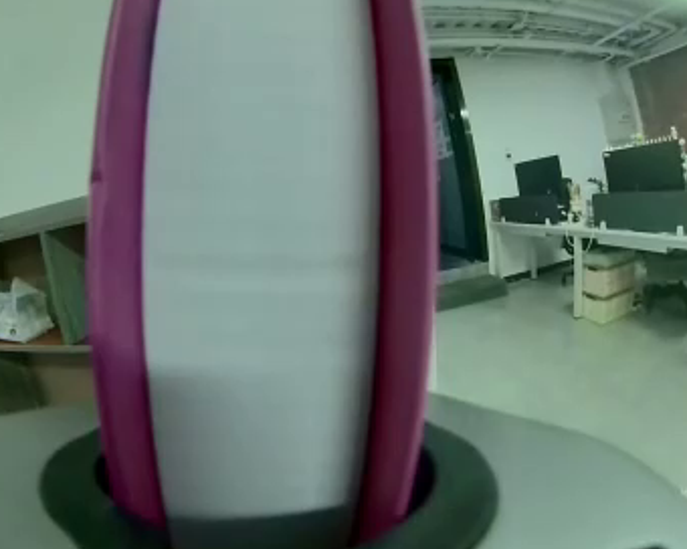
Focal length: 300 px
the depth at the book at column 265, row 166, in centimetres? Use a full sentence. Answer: The distance from the camera to the book at column 265, row 166 is 4.8 cm.
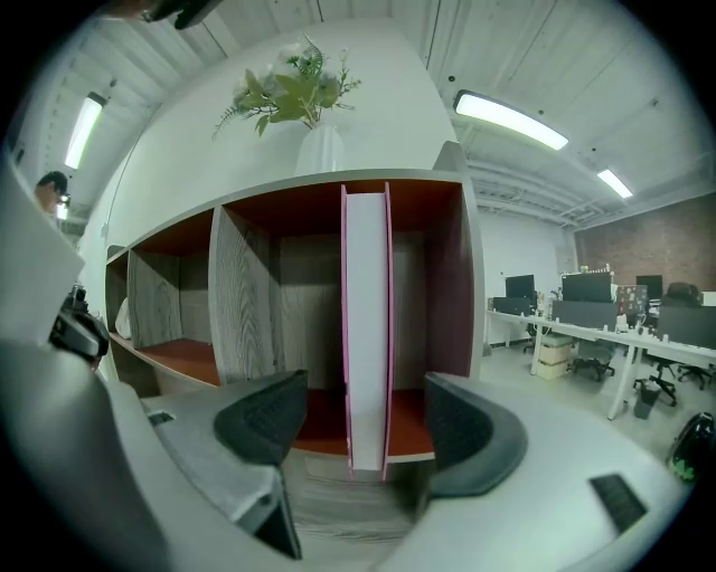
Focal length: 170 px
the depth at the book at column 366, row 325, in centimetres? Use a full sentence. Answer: The distance from the camera to the book at column 366, row 325 is 10.9 cm.
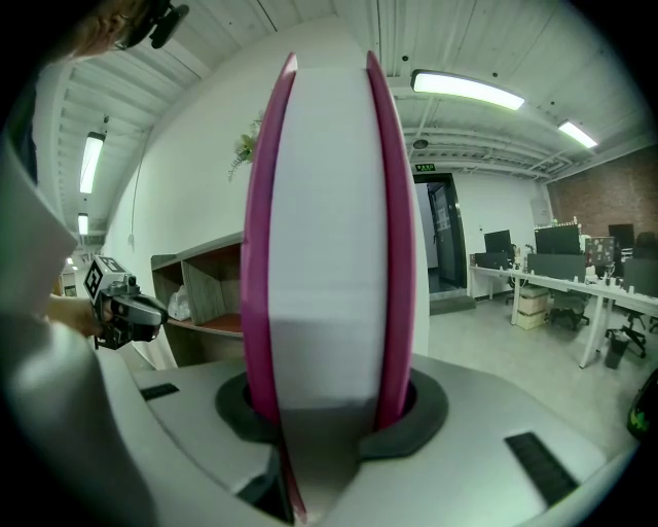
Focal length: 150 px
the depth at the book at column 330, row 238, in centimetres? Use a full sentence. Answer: The distance from the camera to the book at column 330, row 238 is 5.7 cm.
